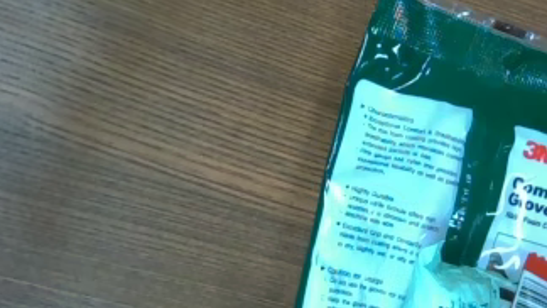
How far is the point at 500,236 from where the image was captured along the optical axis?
0.224m

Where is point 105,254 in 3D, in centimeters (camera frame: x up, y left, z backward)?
(-3.9, 6.6, -22.5)

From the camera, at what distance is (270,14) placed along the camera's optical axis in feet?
0.775

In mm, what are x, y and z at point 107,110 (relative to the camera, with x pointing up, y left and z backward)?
(18, 67, -228)

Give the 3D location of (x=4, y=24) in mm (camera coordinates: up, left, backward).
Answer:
(52, 108, -226)

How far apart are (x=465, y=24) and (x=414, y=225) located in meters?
0.091

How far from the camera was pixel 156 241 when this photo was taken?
22.6cm

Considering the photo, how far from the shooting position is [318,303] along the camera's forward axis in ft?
0.700

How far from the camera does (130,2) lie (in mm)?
231

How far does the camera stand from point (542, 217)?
22.5 centimetres

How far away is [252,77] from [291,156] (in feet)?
0.123

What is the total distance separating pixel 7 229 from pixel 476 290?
7.03 inches

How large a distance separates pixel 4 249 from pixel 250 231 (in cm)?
9.5

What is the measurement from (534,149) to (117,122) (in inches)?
6.87

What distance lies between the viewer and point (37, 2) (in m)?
0.228

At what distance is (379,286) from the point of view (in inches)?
8.44

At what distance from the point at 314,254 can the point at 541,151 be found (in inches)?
4.17

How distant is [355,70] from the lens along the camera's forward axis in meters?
0.228
